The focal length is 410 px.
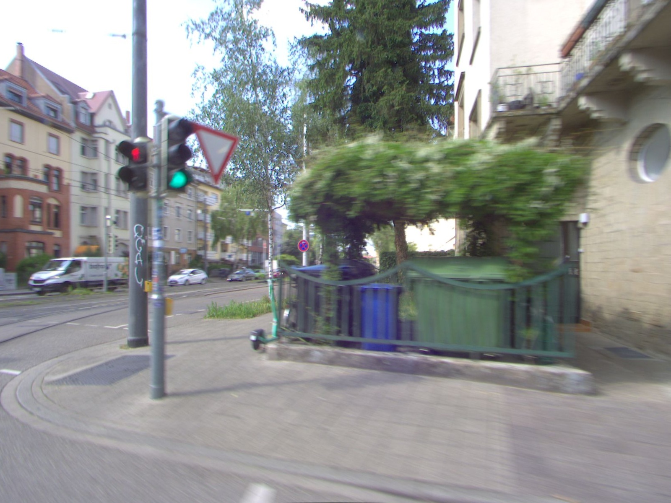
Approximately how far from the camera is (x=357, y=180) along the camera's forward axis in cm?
555

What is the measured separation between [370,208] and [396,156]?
2.51ft

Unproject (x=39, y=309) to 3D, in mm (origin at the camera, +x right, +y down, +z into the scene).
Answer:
(-10262, 1960, 14228)

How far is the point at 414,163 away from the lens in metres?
5.48

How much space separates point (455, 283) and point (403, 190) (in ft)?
4.38

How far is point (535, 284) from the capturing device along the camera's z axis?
198 inches

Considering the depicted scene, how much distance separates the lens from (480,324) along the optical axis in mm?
5236

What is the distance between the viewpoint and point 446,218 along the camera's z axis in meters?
5.23

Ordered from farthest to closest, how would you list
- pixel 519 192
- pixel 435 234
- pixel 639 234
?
pixel 435 234 > pixel 639 234 > pixel 519 192

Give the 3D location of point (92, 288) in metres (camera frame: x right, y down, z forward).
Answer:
(-14.46, 2.13, 24.43)

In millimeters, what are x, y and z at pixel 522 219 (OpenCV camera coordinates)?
(2215, -359, 4893)

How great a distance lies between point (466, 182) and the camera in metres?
5.11

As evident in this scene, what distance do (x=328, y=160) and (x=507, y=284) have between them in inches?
111

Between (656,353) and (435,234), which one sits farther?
(435,234)

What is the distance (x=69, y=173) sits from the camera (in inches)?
1599

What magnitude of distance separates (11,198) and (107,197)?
1030cm

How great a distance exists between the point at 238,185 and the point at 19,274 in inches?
1107

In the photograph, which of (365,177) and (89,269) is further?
(89,269)

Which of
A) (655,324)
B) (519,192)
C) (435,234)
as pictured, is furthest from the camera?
(435,234)

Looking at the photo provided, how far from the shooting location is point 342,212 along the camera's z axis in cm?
607

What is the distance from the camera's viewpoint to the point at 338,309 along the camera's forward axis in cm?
618

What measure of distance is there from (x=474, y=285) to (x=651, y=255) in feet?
12.0

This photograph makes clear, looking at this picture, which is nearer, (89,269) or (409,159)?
(409,159)
